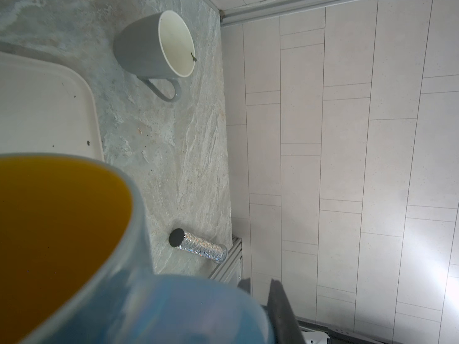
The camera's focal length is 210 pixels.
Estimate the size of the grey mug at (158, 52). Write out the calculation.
Real size ≈ 11.0 cm
Edge pixels: (139, 78), (184, 21)
Apparent size = √((184 − 139)² + (78 − 21)²) = 73 px
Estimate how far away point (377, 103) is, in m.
0.605
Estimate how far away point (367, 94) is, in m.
0.608
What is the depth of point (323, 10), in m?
0.597
